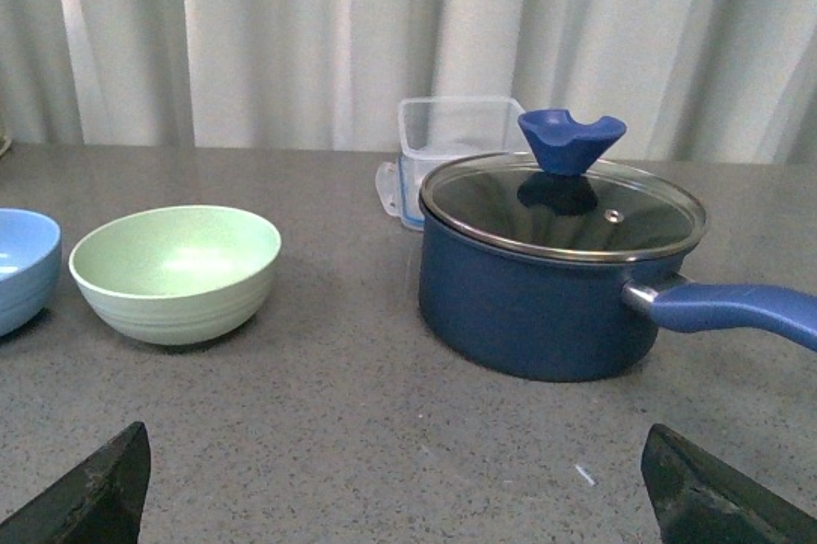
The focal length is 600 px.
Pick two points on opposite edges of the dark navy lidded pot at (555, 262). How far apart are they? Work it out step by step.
Physical size ≈ 14.7 cm
Edges: (618, 121), (618, 372)
Size in the image = 372 − 121 = 251 px
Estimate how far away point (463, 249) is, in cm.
34.1
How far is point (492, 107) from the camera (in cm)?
70.4
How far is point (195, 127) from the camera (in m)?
0.773
